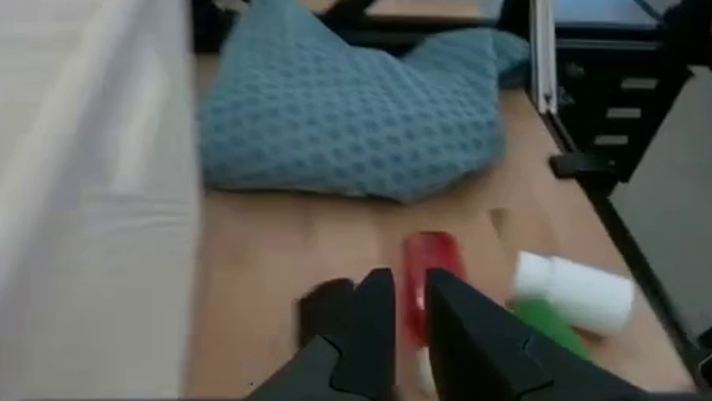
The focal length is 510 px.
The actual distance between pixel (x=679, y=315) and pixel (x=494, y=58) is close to 243 millimeters.
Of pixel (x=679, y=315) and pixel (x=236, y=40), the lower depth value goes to pixel (x=679, y=315).
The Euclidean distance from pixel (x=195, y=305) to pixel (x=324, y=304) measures 90 millimeters.
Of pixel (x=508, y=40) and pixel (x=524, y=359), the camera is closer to pixel (x=524, y=359).
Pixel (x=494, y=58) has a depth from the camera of 438 millimeters.
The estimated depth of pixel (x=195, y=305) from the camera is 322 millimeters.
